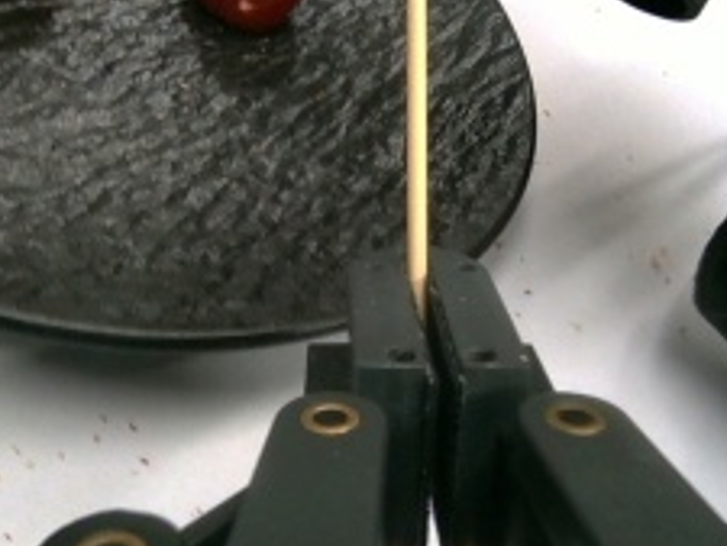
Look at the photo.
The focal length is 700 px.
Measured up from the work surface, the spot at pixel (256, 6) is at 0.02 m.
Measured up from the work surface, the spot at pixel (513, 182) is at 0.02 m.
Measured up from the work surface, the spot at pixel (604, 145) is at 0.00 m.
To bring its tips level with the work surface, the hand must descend 0.04 m.
